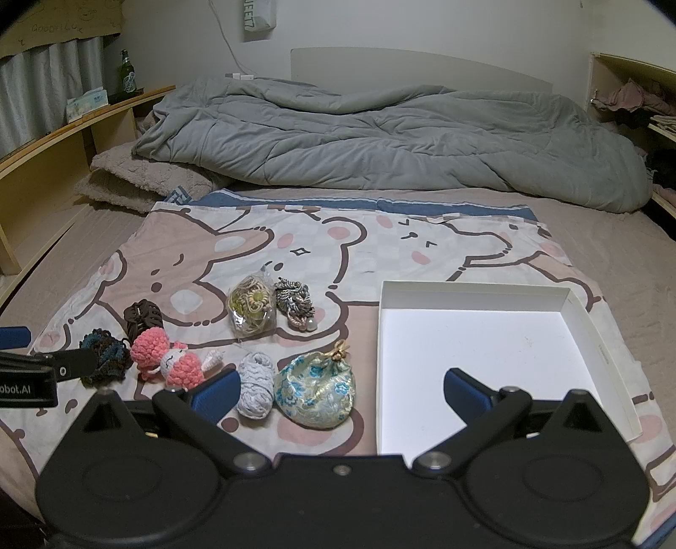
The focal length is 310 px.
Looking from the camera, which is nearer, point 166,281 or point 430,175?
point 166,281

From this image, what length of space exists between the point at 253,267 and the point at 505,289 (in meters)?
0.424

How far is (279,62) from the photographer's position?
3.443 feet

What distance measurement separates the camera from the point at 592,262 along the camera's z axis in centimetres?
57.0

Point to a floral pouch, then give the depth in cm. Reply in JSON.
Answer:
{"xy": [315, 391], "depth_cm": 32.7}

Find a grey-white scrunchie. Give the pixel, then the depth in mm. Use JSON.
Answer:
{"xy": [254, 378], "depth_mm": 327}

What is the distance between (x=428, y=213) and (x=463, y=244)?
0.465ft

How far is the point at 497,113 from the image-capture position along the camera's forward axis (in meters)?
0.922

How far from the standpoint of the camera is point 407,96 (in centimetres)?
100.3

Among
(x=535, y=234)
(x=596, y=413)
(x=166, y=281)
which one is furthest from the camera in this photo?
(x=535, y=234)

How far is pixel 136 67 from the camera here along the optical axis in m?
0.974

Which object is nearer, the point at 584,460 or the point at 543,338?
the point at 584,460

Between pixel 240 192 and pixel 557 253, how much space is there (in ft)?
2.760

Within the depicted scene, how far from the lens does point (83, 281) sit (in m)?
0.522

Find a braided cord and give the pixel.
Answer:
[296, 302]

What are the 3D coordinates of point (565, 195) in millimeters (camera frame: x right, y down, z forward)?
(703, -311, 785)

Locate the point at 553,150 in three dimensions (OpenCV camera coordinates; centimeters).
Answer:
(72.7, -49.7, 83.6)

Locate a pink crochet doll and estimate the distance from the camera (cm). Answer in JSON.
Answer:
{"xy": [169, 359], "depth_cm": 33.6}

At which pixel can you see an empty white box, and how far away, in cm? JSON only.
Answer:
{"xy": [478, 355], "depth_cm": 38.9}

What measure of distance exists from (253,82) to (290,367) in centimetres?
106.3

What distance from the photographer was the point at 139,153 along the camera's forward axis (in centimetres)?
68.8

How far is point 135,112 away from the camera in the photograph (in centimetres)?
92.5
